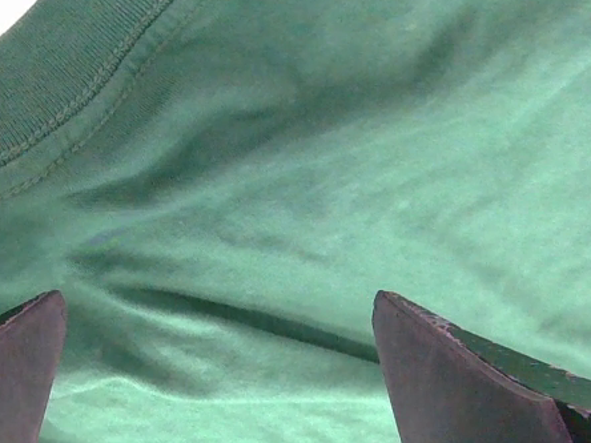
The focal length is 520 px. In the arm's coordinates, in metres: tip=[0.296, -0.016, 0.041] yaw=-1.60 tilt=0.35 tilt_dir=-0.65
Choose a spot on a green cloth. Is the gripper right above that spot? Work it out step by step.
Green cloth: at (250, 123)
Where the gripper would land: (195, 240)
Error right in the image ≈ 0.019 m
Error up in the image ≈ 0.041 m
Image right, in the arm's axes = (cos(yaw), sin(yaw)) = (cos(-1.60), sin(-1.60)) = (-0.029, -1.000)
Image up, in the arm's axes = (-sin(yaw), cos(yaw)) = (1.000, -0.029)
Move = error right × image right + error up × image up = 0.019 × (-0.029, -1.000) + 0.041 × (1.000, -0.029) = (0.040, -0.020) m
New position = tip + move = (0.296, -0.016) + (0.040, -0.020) = (0.336, -0.036) m
Length of the move = √(0.040² + (-0.020)²) = 0.045 m
Lined up (within 0.02 m)? 0.045 ≥ 0.02, so no
